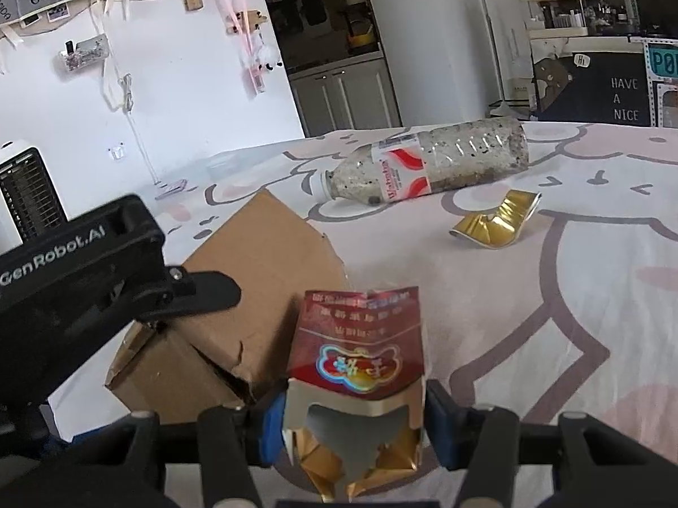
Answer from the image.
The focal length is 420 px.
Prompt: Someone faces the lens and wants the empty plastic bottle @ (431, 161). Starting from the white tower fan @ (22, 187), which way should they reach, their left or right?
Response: Left.

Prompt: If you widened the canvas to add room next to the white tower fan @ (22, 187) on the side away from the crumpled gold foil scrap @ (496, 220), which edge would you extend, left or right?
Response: Left.

